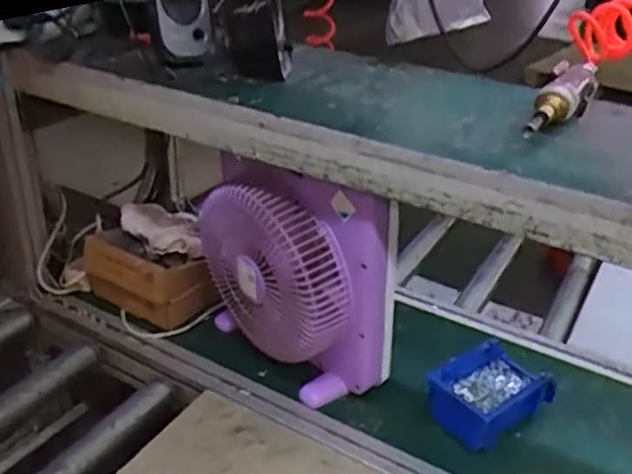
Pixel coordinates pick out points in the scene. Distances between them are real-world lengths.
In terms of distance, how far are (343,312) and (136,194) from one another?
656 mm

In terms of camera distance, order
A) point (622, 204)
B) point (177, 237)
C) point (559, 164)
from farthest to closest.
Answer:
1. point (177, 237)
2. point (559, 164)
3. point (622, 204)

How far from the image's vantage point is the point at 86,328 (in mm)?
1062

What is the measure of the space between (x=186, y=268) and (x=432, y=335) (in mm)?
384

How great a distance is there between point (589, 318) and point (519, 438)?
0.413 meters

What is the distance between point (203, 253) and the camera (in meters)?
1.025

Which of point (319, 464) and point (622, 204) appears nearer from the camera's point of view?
point (622, 204)

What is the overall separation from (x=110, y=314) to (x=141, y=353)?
0.109 meters

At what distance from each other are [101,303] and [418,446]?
1.802 ft

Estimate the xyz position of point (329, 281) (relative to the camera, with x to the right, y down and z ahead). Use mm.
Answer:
(17, 56, 821)

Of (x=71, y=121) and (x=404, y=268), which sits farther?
(x=71, y=121)

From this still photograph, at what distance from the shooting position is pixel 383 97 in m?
0.757

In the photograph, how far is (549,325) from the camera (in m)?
1.153

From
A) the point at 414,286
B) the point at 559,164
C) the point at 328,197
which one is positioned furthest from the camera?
the point at 414,286

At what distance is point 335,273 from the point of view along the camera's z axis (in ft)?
2.661

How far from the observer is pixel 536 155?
64.7 cm

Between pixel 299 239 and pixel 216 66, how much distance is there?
229mm

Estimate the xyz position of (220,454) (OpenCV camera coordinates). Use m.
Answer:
(-0.118, 0.267, 0.811)

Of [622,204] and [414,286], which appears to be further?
[414,286]

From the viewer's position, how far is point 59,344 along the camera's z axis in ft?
3.584

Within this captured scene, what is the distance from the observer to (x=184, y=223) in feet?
3.423

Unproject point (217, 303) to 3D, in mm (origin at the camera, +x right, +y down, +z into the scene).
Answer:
(-152, 103, 1021)

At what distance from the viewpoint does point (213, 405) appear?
86.6cm
